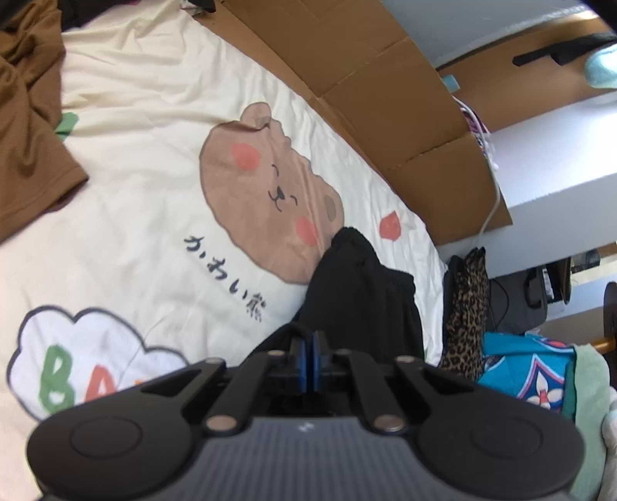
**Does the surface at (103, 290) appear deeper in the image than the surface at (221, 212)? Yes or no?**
no

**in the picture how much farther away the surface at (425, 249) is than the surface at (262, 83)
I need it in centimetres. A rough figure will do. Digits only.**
21

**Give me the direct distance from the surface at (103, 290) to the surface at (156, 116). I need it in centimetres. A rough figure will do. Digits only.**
16

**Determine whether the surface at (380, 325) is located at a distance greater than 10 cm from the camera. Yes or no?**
yes

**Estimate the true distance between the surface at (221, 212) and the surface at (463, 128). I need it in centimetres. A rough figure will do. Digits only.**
44

